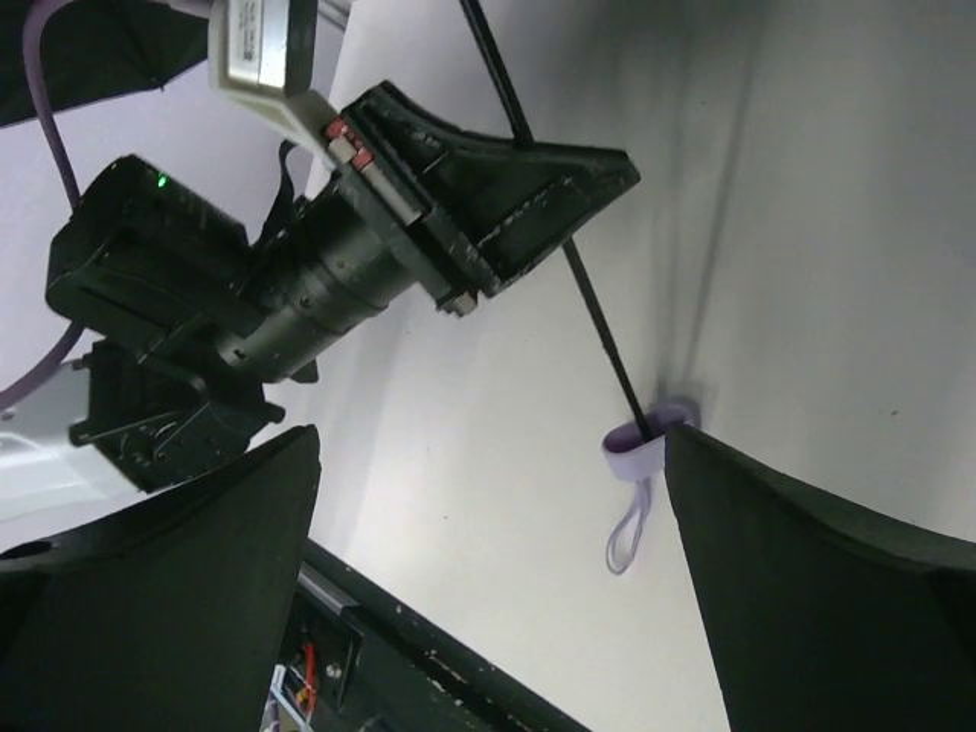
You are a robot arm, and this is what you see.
- Left/right offset of the handle seen at 641,449 with respect to the end effector?
a) left 9.5 cm
b) right 9.5 cm
- b) right 9.5 cm
- remaining end effector advance to the handle seen at 641,449?
a) 5.5 cm
b) 10.8 cm
- b) 10.8 cm
